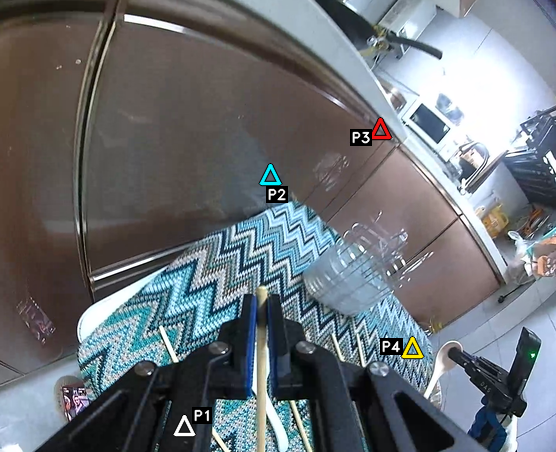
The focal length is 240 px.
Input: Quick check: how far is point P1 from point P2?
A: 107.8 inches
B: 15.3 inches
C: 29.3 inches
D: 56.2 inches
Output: B
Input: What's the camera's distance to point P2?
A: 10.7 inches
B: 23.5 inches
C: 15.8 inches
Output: C
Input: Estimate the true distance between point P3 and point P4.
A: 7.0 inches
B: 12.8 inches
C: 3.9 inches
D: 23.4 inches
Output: D
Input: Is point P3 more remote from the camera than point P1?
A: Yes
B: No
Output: A
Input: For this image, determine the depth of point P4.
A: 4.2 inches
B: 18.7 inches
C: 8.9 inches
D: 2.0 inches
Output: B
